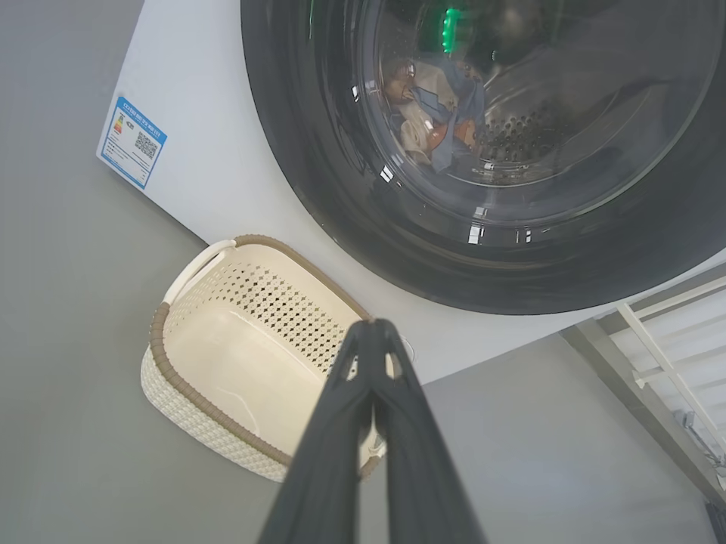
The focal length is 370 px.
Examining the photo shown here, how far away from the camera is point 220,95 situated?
14.72 inches

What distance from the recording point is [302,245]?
0.473 m

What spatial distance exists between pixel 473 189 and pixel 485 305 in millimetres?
130

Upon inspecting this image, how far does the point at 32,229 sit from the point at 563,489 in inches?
43.46

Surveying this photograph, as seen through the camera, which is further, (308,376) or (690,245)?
(308,376)

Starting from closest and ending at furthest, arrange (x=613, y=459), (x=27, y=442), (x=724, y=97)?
(x=724, y=97)
(x=27, y=442)
(x=613, y=459)

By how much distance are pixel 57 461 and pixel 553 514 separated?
2.929 feet

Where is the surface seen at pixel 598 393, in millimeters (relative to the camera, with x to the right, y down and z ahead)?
(877, 455, 1311)

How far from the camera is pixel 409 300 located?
48.5 cm

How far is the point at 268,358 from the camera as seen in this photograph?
1.714 ft

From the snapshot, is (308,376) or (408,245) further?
(308,376)

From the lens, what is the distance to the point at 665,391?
151.6 centimetres

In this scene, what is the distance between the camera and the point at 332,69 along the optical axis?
1.050 ft

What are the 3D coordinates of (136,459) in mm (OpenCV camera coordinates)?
(-225, 187, 371)

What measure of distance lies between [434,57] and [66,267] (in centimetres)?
46.4

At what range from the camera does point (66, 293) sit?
15.87 inches

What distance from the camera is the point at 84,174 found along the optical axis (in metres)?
0.475

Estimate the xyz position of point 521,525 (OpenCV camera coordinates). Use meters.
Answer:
(0.304, 0.488, 0.683)

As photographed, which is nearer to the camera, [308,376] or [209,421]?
[209,421]

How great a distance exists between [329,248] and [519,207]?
0.230 m

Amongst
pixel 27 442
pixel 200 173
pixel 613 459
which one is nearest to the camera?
pixel 27 442

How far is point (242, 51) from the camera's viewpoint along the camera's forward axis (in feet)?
1.115

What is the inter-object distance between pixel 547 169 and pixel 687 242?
0.461 ft
